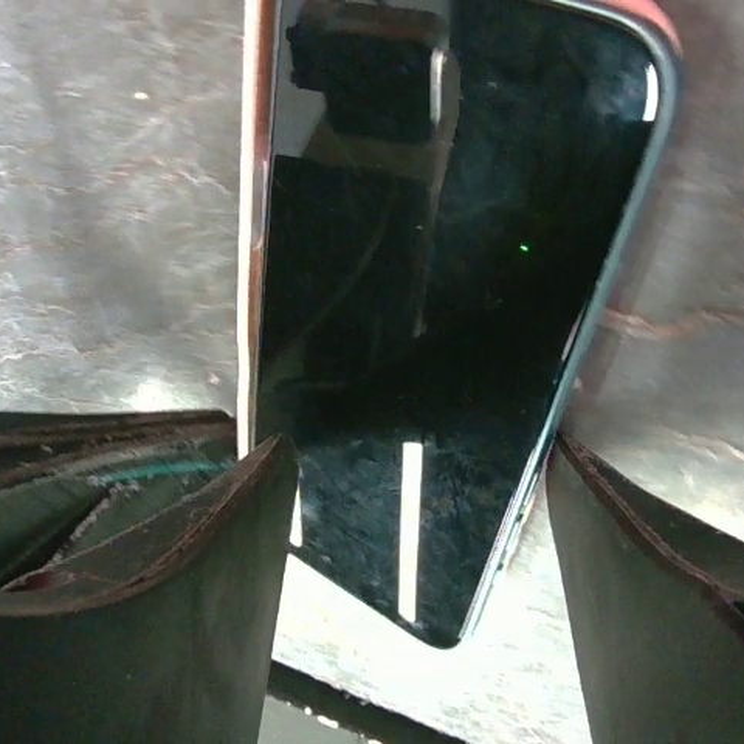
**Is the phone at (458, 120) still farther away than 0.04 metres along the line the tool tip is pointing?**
No.

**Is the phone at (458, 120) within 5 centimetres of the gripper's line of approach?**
No.

